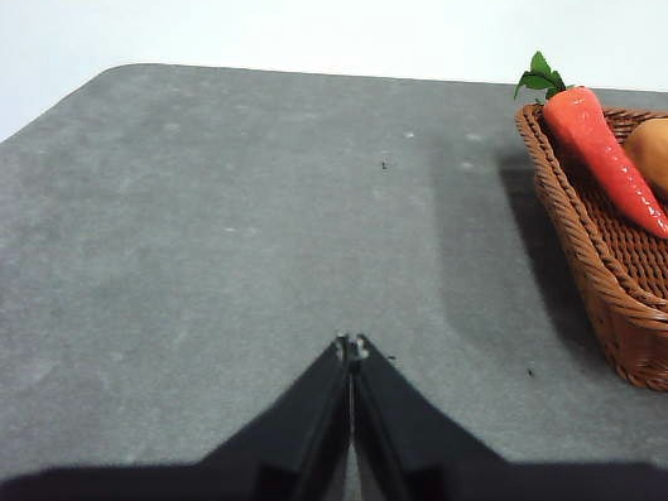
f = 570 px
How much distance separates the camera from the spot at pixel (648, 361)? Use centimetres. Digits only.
27.1
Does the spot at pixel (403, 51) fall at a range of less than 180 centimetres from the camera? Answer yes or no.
Yes.
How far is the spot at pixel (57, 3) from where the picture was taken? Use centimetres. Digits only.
72.5
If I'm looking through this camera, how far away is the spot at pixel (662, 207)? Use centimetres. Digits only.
43.0
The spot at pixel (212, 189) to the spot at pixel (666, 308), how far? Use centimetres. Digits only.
32.8
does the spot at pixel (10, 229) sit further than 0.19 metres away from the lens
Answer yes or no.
Yes.
